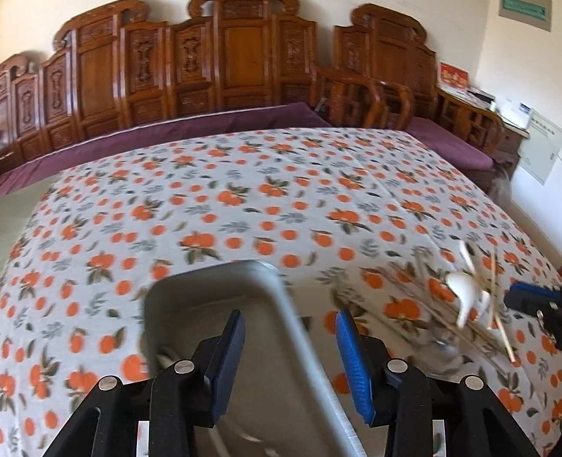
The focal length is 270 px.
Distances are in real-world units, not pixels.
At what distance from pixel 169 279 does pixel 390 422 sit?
20.8 cm

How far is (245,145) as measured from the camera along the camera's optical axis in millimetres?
555

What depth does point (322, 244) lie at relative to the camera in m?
0.33

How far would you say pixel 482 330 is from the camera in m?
0.23

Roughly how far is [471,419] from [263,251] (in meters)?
0.29

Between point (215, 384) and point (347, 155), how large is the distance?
0.54 meters

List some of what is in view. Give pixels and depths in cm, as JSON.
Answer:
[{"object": "metal tray", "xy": [214, 284], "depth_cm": 24.0}]

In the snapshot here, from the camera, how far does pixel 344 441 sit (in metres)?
0.14

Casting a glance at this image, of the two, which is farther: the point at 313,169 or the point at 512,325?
the point at 313,169

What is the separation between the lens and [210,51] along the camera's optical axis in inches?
38.85

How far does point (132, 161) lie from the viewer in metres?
0.50

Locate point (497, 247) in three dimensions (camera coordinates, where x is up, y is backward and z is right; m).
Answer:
(-0.024, -0.350, 0.378)

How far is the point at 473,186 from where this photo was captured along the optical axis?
0.51 metres

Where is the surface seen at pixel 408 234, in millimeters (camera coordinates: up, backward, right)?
(-6, -358, 185)

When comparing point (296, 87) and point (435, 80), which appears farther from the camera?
point (435, 80)

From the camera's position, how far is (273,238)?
0.34 metres

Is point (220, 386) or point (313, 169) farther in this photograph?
point (313, 169)

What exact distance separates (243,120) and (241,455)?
105.1 centimetres
